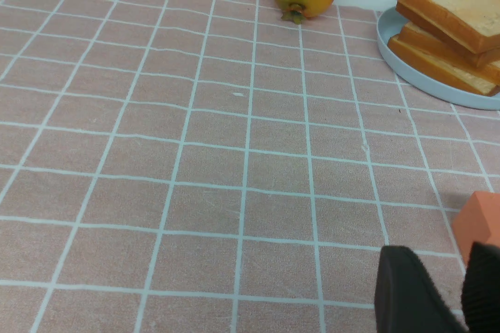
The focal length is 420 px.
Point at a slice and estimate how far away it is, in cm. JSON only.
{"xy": [431, 66], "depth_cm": 40.3}
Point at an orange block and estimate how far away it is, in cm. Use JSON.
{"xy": [495, 220], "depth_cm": 24.6}
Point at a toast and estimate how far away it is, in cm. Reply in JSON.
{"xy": [487, 24], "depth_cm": 36.6}
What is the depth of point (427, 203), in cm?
29.3
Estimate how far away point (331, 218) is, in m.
0.267
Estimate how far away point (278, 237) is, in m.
0.249
